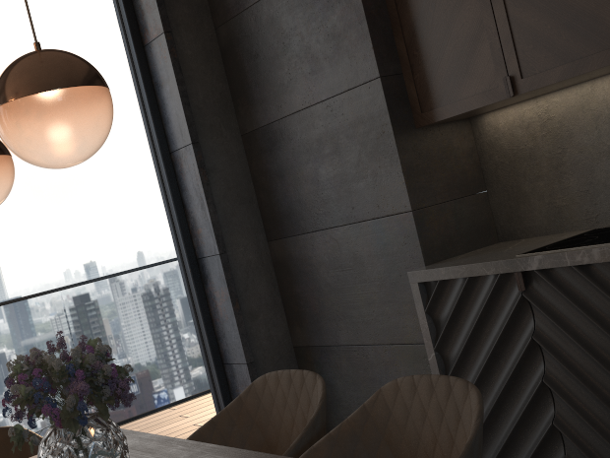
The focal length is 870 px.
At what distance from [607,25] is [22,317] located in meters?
2.95

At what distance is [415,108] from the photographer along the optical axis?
12.7ft

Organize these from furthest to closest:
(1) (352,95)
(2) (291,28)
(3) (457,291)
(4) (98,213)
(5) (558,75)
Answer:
(4) (98,213) → (2) (291,28) → (1) (352,95) → (3) (457,291) → (5) (558,75)

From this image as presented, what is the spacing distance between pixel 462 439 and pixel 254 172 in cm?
289

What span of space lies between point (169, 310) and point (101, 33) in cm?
154

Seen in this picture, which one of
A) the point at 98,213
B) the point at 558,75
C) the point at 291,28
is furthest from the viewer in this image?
the point at 98,213

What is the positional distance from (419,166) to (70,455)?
2341 mm

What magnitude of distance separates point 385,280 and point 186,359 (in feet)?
4.29

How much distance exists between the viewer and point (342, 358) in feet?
14.7

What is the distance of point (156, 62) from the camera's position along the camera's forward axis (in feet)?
15.4

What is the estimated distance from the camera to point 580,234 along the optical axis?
3.53m

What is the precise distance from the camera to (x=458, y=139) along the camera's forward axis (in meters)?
4.05

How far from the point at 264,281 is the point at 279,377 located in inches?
78.7

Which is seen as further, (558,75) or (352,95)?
(352,95)

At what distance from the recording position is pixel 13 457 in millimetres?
3018

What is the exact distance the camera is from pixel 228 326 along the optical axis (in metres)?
4.67

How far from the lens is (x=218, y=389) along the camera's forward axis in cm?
478

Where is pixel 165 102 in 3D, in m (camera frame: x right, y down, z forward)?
(-0.75, -0.68, 4.70)

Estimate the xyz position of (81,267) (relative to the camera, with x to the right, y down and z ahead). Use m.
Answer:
(-1.16, 0.20, 4.45)

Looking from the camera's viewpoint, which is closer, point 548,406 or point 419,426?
point 419,426

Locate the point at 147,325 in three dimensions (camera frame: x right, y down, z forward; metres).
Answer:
(-0.85, 0.52, 4.62)

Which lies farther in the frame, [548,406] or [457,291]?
[457,291]

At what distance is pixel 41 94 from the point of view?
5.39ft
